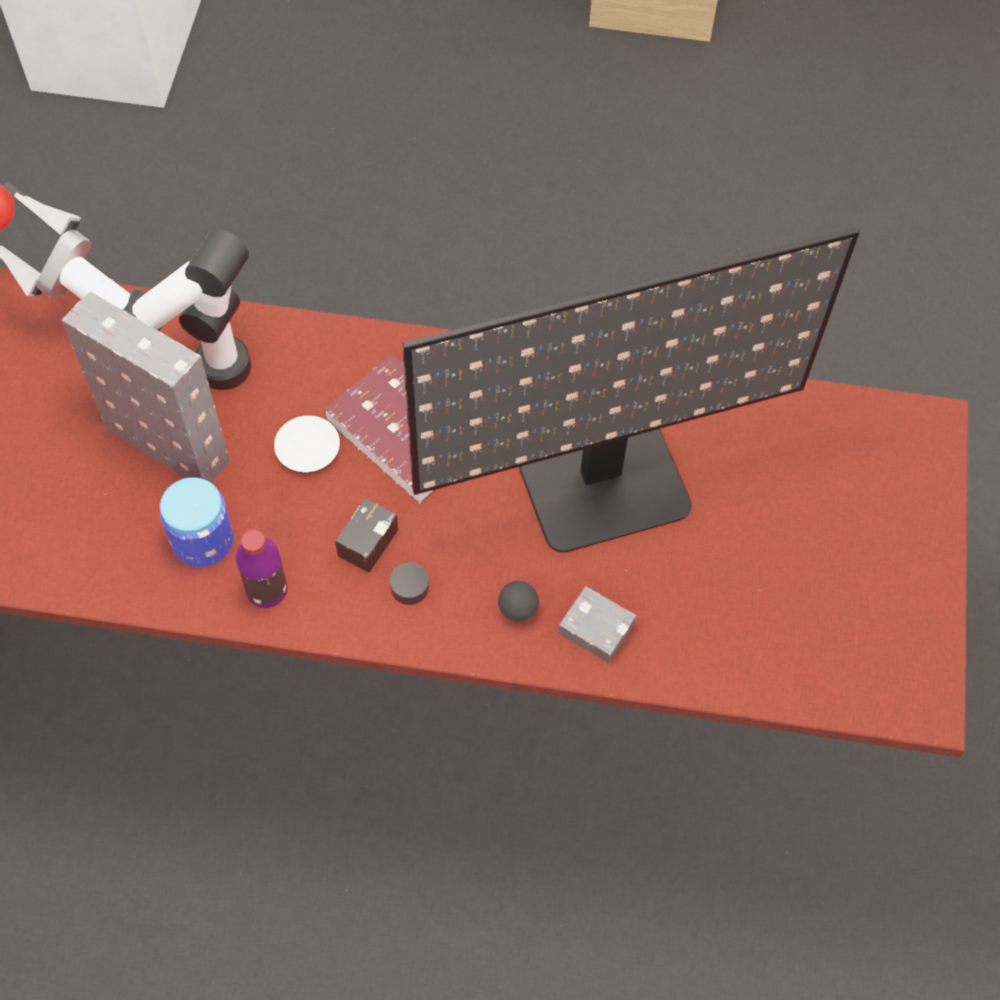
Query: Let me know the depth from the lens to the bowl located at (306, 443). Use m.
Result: 2.23 m
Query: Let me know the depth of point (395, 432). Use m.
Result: 2.21 m
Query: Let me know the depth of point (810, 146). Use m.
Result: 3.52 m
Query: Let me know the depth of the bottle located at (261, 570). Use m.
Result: 2.01 m
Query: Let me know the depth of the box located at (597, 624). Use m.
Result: 2.07 m
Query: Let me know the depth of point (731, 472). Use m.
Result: 2.22 m
